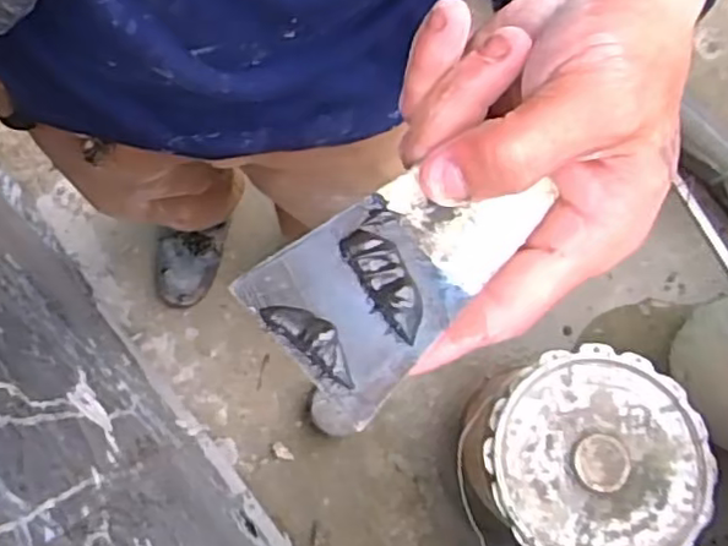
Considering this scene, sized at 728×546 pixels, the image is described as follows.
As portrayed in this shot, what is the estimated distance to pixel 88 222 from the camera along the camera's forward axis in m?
1.252

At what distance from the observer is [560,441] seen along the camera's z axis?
3.545ft

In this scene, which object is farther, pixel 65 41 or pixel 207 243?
pixel 207 243

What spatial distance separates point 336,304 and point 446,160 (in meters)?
0.054

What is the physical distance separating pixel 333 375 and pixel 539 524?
36.15 inches

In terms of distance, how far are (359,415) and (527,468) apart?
91.1cm

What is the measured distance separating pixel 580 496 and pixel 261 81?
838 mm

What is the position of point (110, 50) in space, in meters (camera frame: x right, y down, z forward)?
(-0.132, -0.115, 0.358)

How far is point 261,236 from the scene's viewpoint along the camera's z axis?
4.260 ft

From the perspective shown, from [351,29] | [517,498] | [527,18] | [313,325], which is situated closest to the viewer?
[313,325]

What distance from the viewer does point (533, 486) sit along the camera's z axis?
1.071 meters

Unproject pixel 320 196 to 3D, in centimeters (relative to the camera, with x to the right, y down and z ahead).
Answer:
(-4.6, -7.4, 69.1)

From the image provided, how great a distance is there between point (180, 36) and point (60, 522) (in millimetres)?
272

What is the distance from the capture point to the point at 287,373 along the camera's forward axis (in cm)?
126.5

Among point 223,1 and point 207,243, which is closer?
point 223,1

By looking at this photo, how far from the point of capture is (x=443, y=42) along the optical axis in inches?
9.24

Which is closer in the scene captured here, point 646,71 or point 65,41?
point 646,71

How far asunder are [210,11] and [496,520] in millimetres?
1000

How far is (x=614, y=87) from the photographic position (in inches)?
8.28

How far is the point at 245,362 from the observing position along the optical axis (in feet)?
4.145

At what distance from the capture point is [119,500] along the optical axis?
53.8 centimetres

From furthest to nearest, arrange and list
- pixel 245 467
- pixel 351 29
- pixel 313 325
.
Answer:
pixel 245 467 → pixel 351 29 → pixel 313 325

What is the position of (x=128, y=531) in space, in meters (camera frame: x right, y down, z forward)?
(-0.166, 0.177, 0.505)
